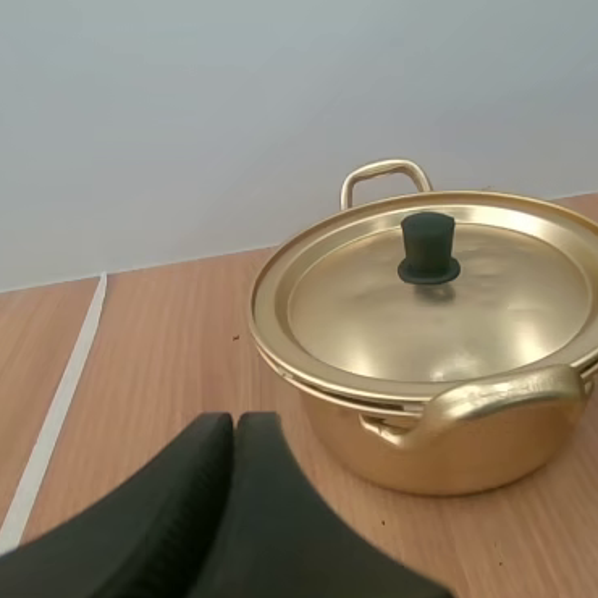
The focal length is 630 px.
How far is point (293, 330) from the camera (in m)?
0.278
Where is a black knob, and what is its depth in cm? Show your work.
Position in the image: (427, 233)
Endpoints: (429, 212), (429, 283)
Span in the image = 283 - 212 = 71 px
Actual span ≈ 3.1 cm
Depth = focal length · actual span / span in the image = 630 · 3.1 / 71 = 27.5 cm
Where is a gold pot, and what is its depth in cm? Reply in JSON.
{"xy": [442, 324], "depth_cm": 25.2}
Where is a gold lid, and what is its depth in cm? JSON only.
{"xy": [547, 290], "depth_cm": 26.4}
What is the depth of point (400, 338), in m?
0.253
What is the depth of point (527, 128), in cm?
46.3
